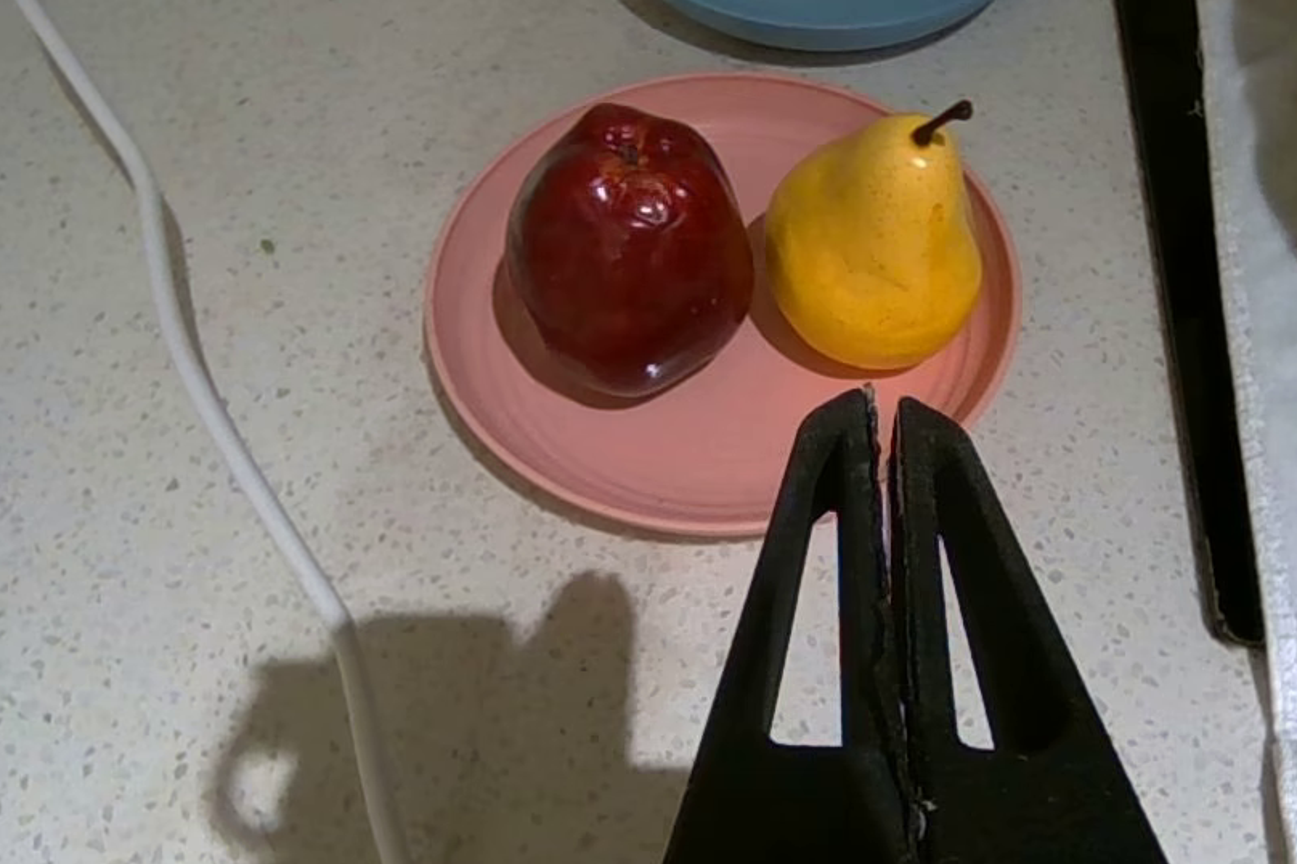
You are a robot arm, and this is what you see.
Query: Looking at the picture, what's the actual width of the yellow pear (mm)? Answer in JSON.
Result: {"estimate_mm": 63}
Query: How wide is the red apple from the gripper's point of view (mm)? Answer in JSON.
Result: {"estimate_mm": 75}
